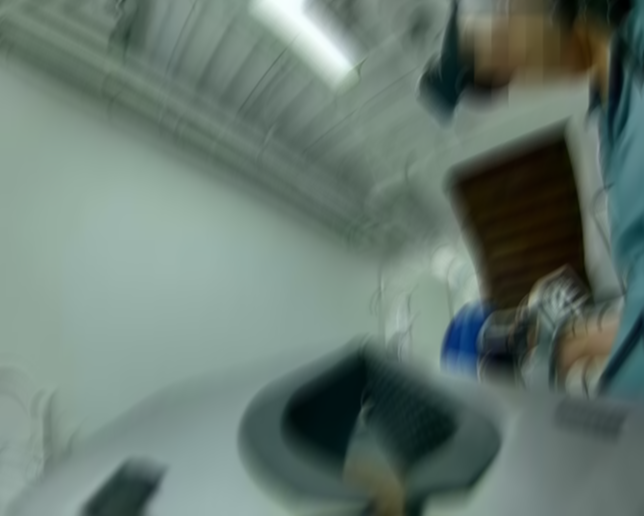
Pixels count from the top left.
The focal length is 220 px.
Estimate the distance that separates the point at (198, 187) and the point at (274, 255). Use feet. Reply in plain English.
As the crow flies, the point at (198, 187) to the point at (274, 255) is 2.8 feet.
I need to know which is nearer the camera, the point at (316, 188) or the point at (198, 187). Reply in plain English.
Comparing how far the point at (316, 188) and the point at (198, 187) are from the camera, the nearer is the point at (198, 187).
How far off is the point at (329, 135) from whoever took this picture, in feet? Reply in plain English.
The picture puts the point at (329, 135) at a depth of 5.8 feet.
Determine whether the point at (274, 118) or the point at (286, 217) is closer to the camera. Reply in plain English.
Of the point at (286, 217) and the point at (274, 118), the one nearer the lens is the point at (274, 118).
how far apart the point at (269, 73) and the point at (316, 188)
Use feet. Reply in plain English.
distance from the point at (269, 73) to the point at (316, 188) is roughly 3.4 feet
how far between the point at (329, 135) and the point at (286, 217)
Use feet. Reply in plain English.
The estimated distance from the point at (286, 217) to the point at (329, 135) is 2.9 feet.
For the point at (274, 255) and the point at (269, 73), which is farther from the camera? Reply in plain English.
Comparing the point at (274, 255) with the point at (269, 73), the object at greater depth is the point at (274, 255).
